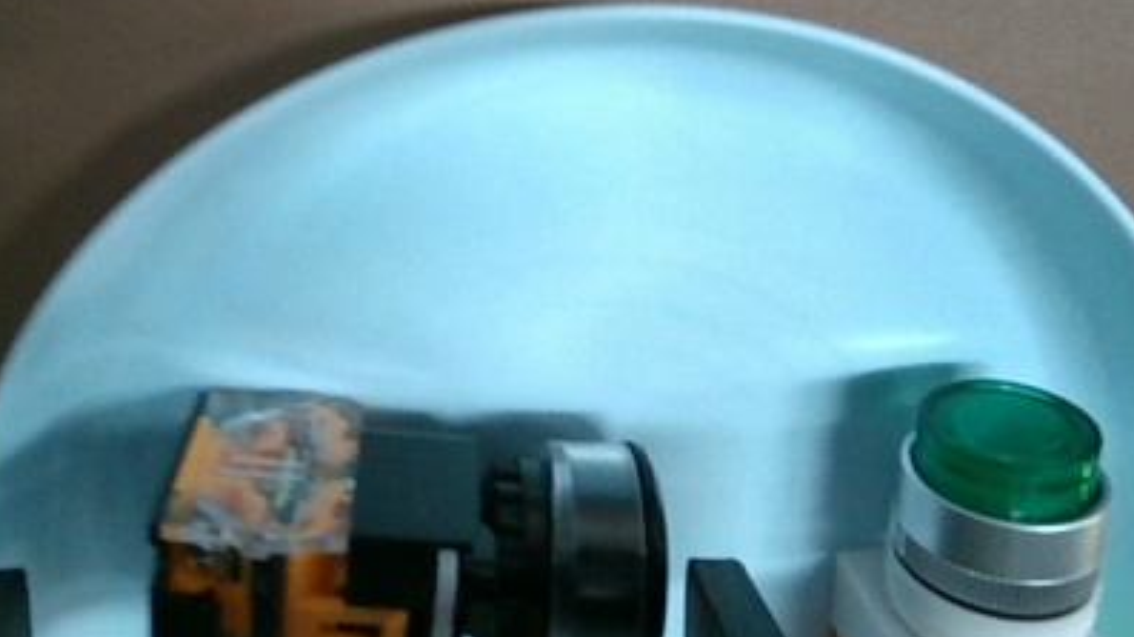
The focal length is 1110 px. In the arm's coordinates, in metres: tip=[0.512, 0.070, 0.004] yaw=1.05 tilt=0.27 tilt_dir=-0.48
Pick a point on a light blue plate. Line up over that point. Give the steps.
Light blue plate: pixel (715, 235)
Spot straight below the gripper: (365, 586)
Error right in the picture ≈ 0.051 m
Error up in the picture ≈ 0.050 m
Picture right, in the arm's axes = (cos(yaw), sin(yaw)) = (cos(1.05), sin(1.05)) = (0.498, 0.867)
Picture up, in the arm's axes = (-sin(yaw), cos(yaw)) = (-0.867, 0.498)
Move = error right × picture right + error up × picture up = 0.051 × (0.498, 0.867) + 0.050 × (-0.867, 0.498) = (-0.018, 0.069) m
Target = tip + move = (0.512, 0.070) + (-0.018, 0.069) = (0.494, 0.139) m
Distance to move = √((-0.018)² + 0.069²) = 0.071 m
Already lined up (within 0.02 m)? 0.071 ≥ 0.02, so no
